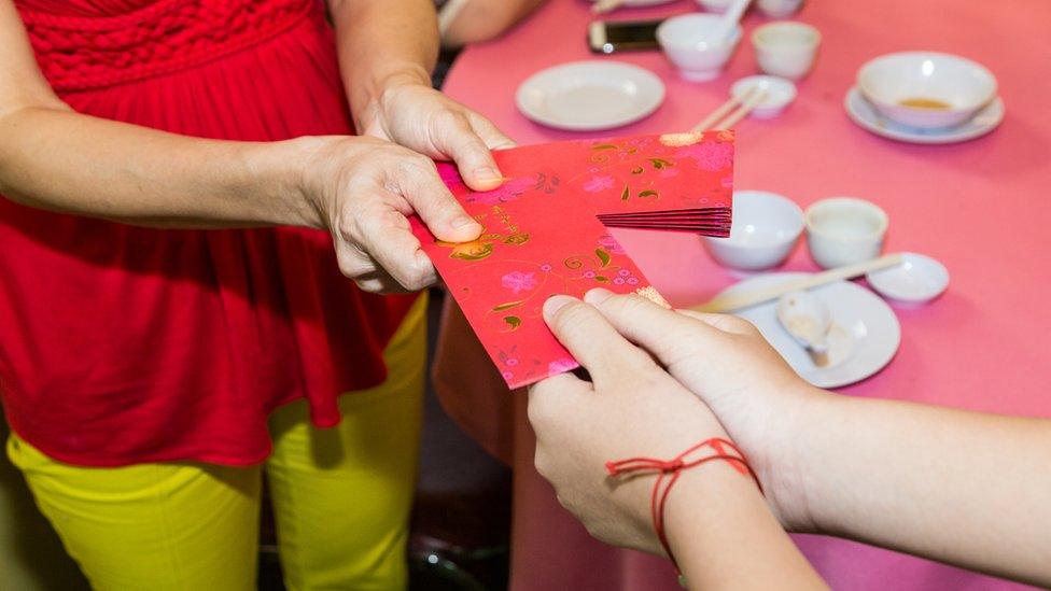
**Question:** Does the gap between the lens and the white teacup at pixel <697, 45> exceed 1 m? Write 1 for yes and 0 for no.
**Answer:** 1

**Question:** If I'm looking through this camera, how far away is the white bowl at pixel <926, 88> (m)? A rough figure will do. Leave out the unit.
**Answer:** 1.46

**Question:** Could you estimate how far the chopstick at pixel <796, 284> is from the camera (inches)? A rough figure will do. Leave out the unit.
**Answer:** 47

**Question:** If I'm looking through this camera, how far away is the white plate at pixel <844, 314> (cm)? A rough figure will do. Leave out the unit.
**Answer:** 118

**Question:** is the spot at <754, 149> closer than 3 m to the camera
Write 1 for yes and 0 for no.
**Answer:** 1

